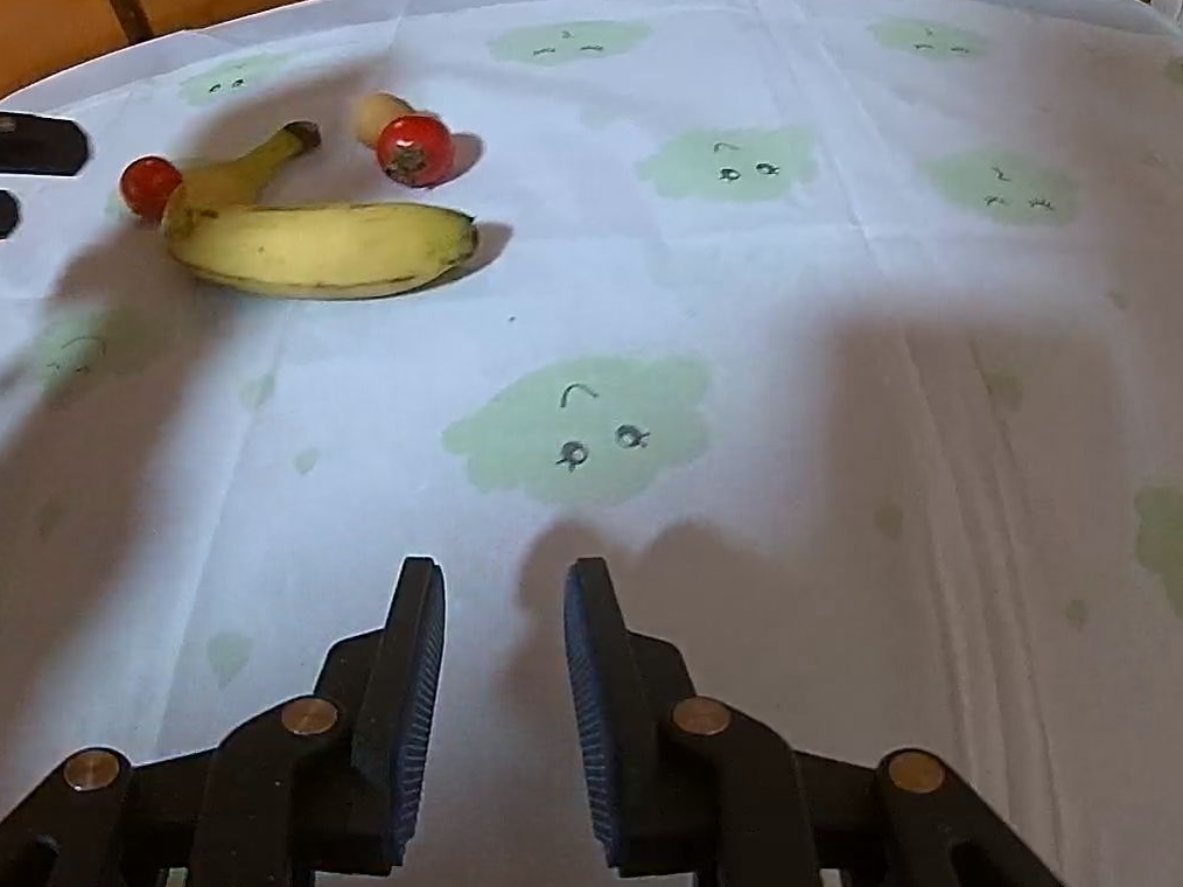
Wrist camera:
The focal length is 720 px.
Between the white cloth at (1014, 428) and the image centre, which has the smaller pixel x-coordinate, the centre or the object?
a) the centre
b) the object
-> a
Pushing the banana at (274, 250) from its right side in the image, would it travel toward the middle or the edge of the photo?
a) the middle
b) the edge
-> b
